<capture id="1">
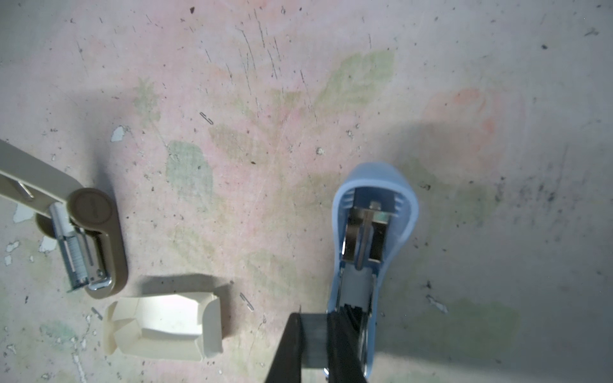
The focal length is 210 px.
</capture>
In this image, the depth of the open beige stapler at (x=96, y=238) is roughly 0.138 meters.
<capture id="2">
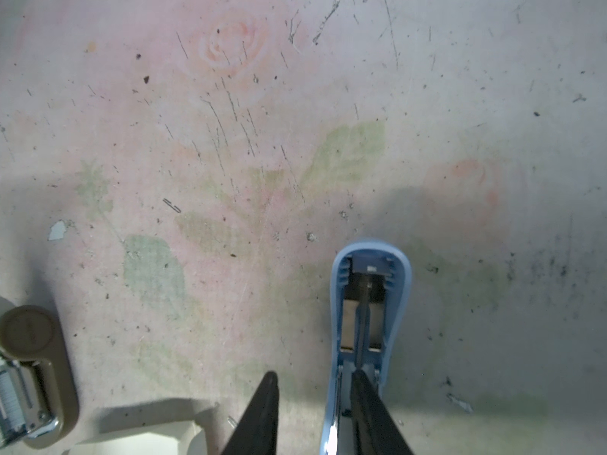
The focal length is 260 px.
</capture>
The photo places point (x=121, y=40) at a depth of 0.162 meters.
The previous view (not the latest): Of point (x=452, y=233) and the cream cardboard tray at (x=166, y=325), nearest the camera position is point (x=452, y=233).
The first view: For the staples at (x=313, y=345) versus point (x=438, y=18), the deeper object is point (x=438, y=18).
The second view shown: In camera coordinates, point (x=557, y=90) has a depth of 0.123 meters.
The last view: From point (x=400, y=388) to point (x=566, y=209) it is 0.110 meters.
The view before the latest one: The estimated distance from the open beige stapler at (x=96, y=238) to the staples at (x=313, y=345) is 0.153 meters.
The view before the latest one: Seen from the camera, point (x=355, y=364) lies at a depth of 0.066 meters.
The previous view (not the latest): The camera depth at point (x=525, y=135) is 0.108 meters.
